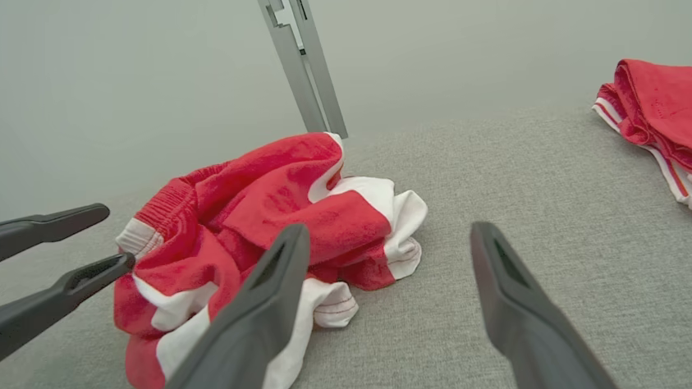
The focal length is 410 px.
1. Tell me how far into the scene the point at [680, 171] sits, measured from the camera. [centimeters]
25.3 centimeters
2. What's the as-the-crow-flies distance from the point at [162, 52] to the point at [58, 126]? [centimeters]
31.4 centimeters
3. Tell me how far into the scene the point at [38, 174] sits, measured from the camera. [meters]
0.961 meters
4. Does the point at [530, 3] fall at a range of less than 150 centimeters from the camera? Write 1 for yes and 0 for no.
1
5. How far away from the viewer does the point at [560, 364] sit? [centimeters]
6.5 centimeters
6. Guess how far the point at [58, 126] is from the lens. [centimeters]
88.5 centimeters
